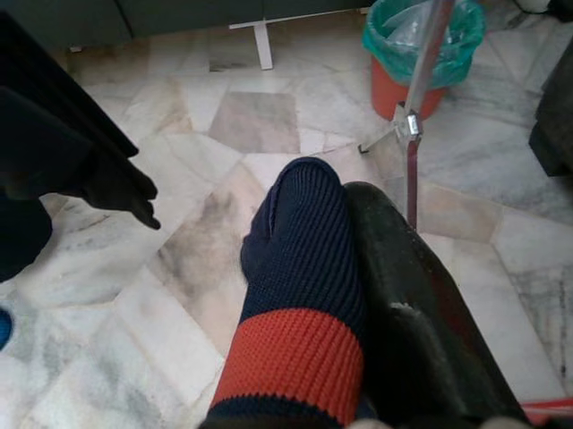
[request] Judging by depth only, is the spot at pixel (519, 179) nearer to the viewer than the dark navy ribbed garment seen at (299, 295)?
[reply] nope
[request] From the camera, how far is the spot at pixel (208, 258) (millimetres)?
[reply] That's 888 millimetres.
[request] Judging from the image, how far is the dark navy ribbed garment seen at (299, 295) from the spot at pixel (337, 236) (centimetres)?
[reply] Estimated: 1.4 centimetres.
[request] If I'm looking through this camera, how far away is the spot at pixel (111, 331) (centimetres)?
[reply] Around 81.9 centimetres.
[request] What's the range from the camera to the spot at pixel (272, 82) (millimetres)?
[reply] 1202 millimetres, roughly.
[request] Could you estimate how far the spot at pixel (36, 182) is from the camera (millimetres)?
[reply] It's roughly 362 millimetres from the lens.
